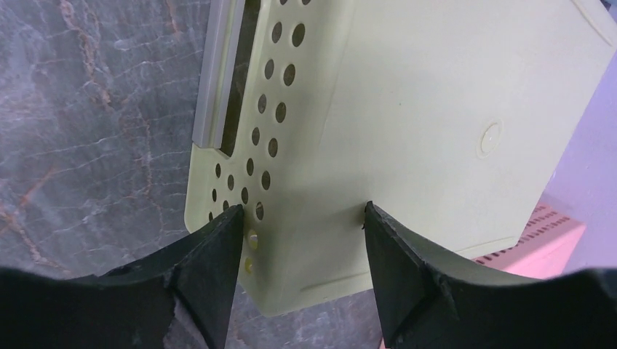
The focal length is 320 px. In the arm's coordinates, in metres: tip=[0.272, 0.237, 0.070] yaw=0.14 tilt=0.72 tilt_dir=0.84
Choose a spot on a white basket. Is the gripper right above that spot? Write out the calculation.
White basket: pixel (434, 81)
Going straight down, the gripper lands at: (303, 210)
Error right in the picture: about 0.055 m
Error up in the picture: about 0.058 m
Picture right, in the arm's axes = (cos(yaw), sin(yaw)) = (cos(0.14), sin(0.14)) = (0.990, 0.140)
Picture up, in the arm's axes = (-sin(yaw), cos(yaw)) = (-0.140, 0.990)
Move = error right * picture right + error up * picture up = 0.055 * (0.990, 0.140) + 0.058 * (-0.140, 0.990) = (0.046, 0.065) m
Target = tip + move = (0.272, 0.237) + (0.046, 0.065) = (0.318, 0.302) m
Distance to move = sqrt(0.046^2 + 0.065^2) = 0.080 m
Lined up (within 0.02 m)? 0.080 >= 0.02, so no
